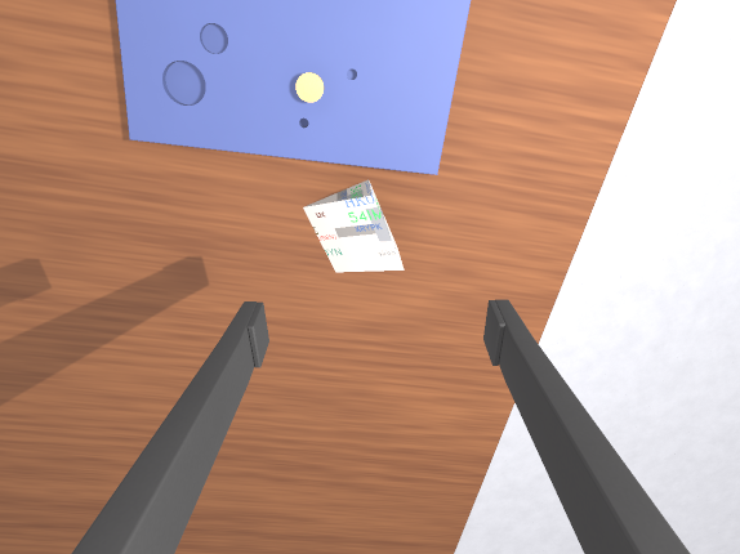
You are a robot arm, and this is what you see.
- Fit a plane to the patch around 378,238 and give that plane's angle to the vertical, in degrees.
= 52
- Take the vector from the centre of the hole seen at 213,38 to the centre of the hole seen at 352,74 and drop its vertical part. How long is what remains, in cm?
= 8.6
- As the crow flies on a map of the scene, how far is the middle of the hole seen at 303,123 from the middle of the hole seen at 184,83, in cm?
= 7.7
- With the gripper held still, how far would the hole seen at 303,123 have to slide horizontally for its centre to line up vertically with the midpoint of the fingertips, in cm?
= 5.5
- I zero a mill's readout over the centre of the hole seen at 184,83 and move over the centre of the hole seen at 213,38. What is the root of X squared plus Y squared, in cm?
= 3.4
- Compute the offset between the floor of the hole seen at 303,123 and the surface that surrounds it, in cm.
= 0.9
